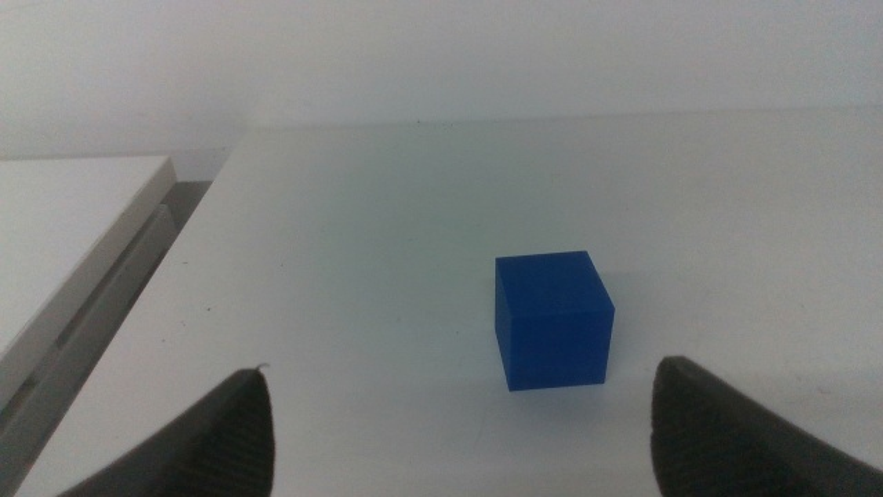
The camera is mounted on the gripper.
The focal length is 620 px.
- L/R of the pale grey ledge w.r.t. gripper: Left.
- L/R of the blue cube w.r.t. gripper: Right.
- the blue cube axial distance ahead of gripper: 0.159 m.
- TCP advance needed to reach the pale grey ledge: 0.314 m.
